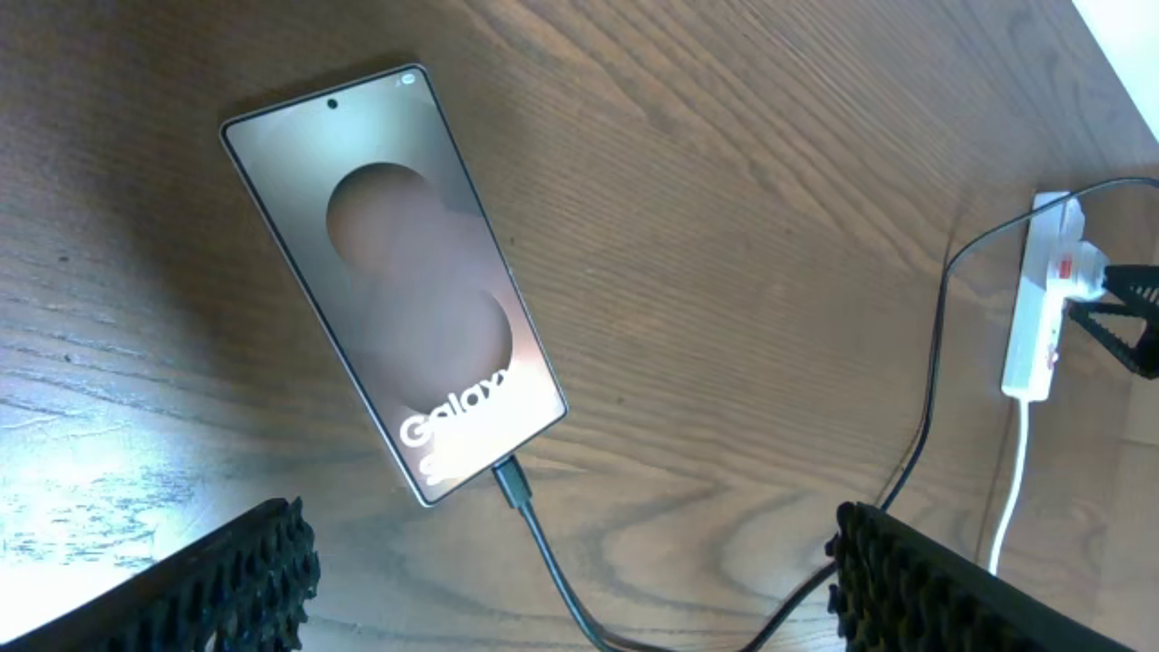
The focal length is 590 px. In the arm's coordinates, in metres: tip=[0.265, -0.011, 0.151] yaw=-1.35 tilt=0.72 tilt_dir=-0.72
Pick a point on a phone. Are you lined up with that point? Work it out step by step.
Phone: pixel (344, 154)
Going straight down, the gripper lands at: (339, 391)
Error right in the picture ≈ 0.001 m
Error up in the picture ≈ 0.089 m
Picture right, in the arm's axes = (cos(yaw), sin(yaw)) = (cos(-1.35), sin(-1.35)) = (0.219, -0.976)
Picture up, in the arm's axes = (-sin(yaw), cos(yaw)) = (0.976, 0.219)
Move = error right × picture right + error up × picture up = 0.001 × (0.219, -0.976) + 0.089 × (0.976, 0.219) = (0.087, 0.019) m
Target = tip + move = (0.265, -0.011) + (0.087, 0.019) = (0.352, 0.008) m
Length of the move = √(0.087² + 0.019²) = 0.089 m
Lined up (within 0.02 m)? 0.089 ≥ 0.02, so no
